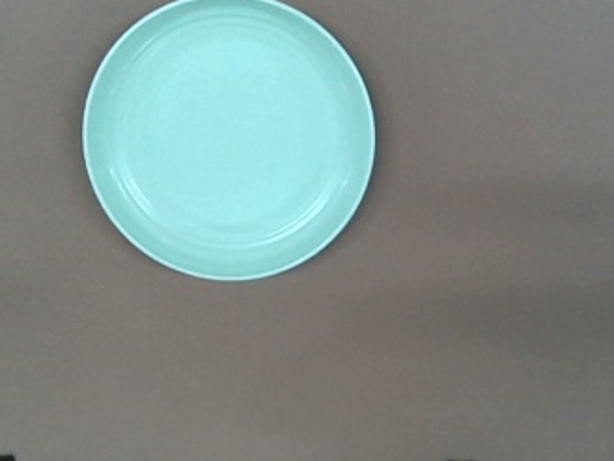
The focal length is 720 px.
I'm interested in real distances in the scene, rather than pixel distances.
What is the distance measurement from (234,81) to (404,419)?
0.973ft

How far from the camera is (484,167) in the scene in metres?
0.523

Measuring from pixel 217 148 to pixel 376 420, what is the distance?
0.826 ft

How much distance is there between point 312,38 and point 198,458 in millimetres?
345

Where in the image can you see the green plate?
[228, 137]

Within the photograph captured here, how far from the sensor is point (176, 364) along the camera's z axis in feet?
1.850

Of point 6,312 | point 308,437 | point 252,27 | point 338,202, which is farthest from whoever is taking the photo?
point 308,437

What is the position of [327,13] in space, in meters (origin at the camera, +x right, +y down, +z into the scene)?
(0.014, -0.147, 0.489)

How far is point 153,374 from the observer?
566 mm

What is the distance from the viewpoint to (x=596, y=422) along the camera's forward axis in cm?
58.6

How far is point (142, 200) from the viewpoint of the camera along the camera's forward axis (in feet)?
1.687

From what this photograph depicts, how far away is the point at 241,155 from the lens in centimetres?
51.1

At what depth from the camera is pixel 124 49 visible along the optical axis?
470 mm

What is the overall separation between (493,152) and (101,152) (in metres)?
0.277

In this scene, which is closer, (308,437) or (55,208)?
(55,208)

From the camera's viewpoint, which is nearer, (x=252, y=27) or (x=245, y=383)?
(x=252, y=27)

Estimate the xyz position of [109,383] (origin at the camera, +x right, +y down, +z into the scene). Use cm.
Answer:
(-15.7, 12.1, 56.8)

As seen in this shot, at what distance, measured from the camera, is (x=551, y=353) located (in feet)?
1.862
